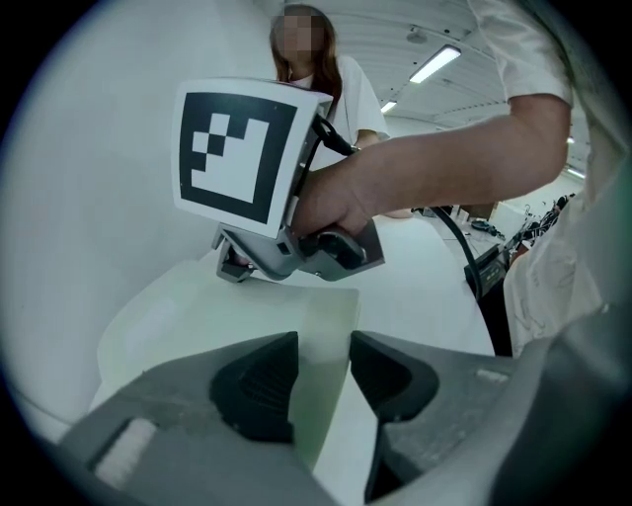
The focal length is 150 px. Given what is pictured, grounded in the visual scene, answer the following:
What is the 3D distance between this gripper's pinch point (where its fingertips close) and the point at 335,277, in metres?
0.046

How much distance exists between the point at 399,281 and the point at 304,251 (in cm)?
18.4

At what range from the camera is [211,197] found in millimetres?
75

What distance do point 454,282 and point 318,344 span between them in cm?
27.4

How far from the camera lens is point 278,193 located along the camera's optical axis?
2.95 inches

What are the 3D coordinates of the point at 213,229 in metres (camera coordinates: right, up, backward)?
(-0.410, 0.100, -0.494)

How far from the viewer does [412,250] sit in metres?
0.288

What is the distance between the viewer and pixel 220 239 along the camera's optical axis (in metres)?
0.116

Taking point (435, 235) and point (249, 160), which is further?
point (435, 235)

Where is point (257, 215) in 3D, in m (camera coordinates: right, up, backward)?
(-0.038, 0.024, -0.083)

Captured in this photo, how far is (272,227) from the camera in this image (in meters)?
0.088

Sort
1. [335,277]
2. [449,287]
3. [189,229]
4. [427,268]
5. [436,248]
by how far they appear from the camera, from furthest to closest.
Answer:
[189,229] > [436,248] > [427,268] > [449,287] > [335,277]

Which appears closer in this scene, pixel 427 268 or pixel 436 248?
pixel 427 268

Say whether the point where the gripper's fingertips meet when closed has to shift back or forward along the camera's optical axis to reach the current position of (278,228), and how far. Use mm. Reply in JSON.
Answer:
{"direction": "back", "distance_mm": 22}

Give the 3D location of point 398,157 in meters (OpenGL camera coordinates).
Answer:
(0.064, 0.081, -0.102)

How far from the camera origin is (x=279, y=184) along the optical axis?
7.2cm

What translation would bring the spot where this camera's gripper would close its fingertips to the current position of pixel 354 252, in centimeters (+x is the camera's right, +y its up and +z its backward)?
(2.2, 5.6, -2.2)

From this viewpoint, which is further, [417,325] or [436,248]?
[436,248]

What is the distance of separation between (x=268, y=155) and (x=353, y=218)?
8.4cm

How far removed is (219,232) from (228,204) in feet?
0.159

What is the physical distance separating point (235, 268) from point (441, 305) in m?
0.280

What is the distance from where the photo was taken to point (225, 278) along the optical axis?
139 mm

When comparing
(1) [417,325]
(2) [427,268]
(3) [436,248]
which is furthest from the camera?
(3) [436,248]

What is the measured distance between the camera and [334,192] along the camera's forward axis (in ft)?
0.379

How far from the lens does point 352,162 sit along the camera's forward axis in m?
0.112

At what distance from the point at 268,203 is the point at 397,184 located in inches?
4.06

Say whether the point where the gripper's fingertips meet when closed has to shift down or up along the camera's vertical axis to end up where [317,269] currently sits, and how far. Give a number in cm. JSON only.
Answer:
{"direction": "up", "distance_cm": 4.1}
